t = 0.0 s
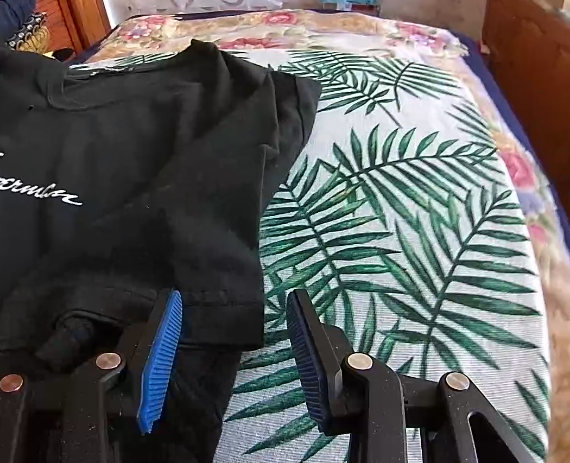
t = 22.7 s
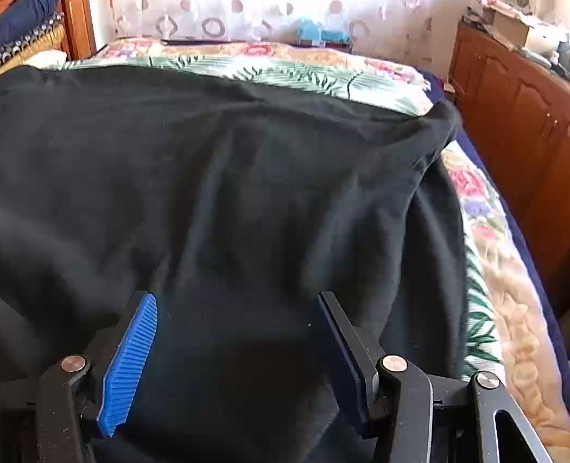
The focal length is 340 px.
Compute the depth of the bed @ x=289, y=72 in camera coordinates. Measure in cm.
Roughly 34.3 cm from the viewpoint.

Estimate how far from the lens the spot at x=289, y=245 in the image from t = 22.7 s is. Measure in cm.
Close to 16.0 cm.

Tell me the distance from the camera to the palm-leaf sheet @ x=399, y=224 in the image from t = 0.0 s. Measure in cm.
Roughly 16.7 cm.

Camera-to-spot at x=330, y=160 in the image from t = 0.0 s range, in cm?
The depth is 19.5 cm.

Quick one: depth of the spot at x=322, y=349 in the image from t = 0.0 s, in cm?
8.5 cm or so.

